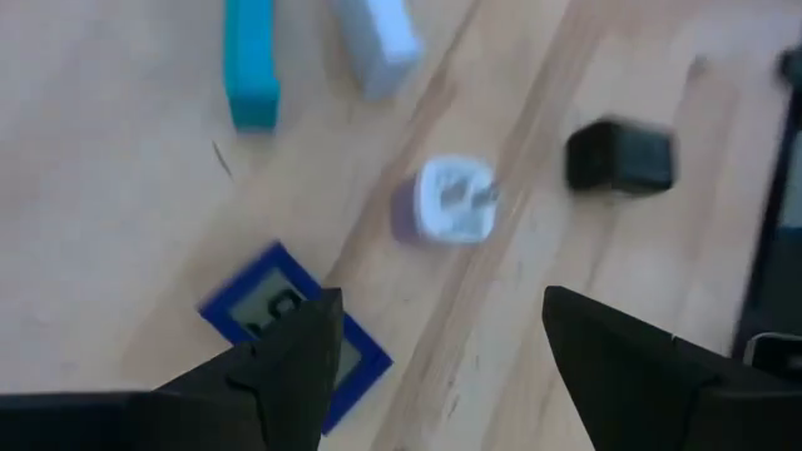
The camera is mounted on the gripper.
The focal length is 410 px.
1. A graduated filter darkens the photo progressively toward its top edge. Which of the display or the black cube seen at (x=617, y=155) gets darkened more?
the black cube
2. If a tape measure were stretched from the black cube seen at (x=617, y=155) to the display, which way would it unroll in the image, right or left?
left
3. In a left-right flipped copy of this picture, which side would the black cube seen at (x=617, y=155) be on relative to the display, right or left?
left
